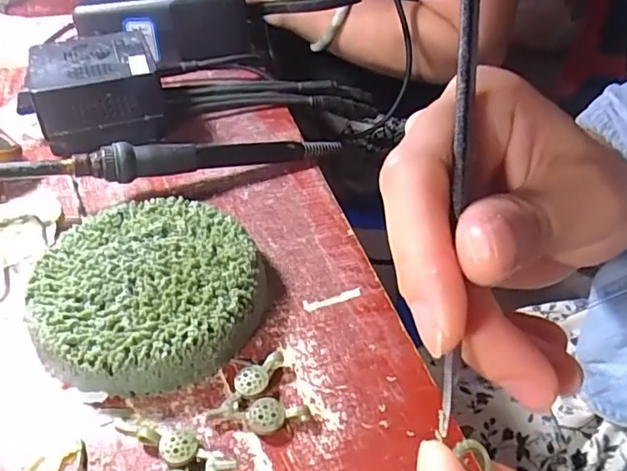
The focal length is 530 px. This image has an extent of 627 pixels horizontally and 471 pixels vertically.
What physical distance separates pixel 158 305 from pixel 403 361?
107 mm

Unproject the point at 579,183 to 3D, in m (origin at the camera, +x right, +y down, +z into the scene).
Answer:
(0.068, -0.013, 0.140)

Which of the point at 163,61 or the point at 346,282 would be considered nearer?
the point at 346,282

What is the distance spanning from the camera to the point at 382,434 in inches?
8.12

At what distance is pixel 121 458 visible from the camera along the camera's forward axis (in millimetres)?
196

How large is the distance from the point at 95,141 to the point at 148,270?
148 mm

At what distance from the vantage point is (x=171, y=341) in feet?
0.690

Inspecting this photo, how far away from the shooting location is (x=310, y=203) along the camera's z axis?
31.1cm

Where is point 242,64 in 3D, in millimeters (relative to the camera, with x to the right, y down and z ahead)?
(-56, -132, 411)

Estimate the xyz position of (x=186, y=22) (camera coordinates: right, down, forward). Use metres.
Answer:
(-0.097, -0.162, 0.401)

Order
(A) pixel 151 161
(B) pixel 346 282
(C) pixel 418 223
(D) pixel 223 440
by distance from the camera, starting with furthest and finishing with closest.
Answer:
(A) pixel 151 161 > (B) pixel 346 282 > (D) pixel 223 440 > (C) pixel 418 223

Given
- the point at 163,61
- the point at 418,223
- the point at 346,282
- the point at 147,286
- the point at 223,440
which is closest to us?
the point at 418,223

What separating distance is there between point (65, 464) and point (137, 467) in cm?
2.7

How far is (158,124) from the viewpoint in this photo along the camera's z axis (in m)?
0.345

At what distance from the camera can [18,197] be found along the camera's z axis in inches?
12.13

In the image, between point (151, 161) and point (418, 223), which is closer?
point (418, 223)

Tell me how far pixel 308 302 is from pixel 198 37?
266 millimetres

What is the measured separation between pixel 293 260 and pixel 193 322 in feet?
0.244

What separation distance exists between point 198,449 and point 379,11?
1.514ft

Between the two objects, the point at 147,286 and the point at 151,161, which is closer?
the point at 147,286

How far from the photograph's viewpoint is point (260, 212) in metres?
0.304

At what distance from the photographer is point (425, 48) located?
0.510 metres

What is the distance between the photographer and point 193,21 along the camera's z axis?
40.4cm
